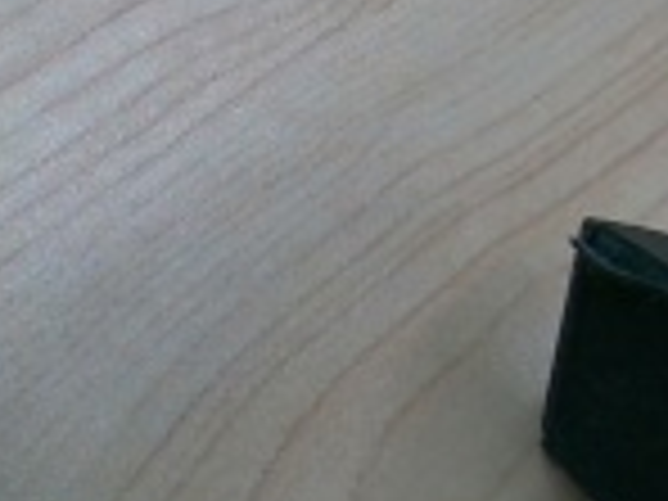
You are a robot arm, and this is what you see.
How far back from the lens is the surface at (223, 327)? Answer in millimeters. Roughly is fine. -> 105 millimetres
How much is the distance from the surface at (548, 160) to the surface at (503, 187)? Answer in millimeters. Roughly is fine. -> 7 millimetres
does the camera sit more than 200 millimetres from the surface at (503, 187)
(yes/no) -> no
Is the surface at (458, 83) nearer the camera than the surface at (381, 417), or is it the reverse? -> the surface at (381, 417)
